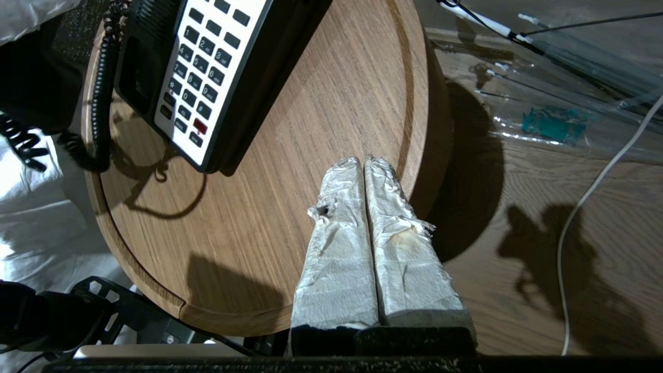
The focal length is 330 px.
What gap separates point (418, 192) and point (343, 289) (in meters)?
0.180

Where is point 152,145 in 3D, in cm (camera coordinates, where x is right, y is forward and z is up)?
(-19.2, 35.6, 4.8)

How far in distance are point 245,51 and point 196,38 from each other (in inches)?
2.14

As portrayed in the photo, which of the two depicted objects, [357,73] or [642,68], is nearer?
[357,73]

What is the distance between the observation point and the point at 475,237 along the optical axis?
79.3 cm

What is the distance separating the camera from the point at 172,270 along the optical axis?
34.9cm

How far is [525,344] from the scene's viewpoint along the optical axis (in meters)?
0.767

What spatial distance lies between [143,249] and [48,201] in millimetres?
326

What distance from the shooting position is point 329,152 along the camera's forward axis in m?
0.268

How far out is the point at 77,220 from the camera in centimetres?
60.0

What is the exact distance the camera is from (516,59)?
613 mm

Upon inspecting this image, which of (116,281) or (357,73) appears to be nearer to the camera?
(357,73)

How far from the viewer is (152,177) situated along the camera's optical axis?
35.9 cm

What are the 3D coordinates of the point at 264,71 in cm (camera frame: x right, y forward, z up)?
(-5.2, 26.0, 9.3)

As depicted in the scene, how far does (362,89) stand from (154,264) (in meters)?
0.287

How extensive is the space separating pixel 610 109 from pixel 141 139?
2.337 feet

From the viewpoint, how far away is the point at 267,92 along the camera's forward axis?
0.914ft

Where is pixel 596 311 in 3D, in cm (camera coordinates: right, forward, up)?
(56.2, 69.4, -25.5)

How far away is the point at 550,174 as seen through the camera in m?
0.703

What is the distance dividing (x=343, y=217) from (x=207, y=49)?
227 millimetres

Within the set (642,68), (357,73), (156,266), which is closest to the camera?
(357,73)

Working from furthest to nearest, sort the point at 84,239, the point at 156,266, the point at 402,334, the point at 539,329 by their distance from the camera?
the point at 539,329, the point at 84,239, the point at 156,266, the point at 402,334
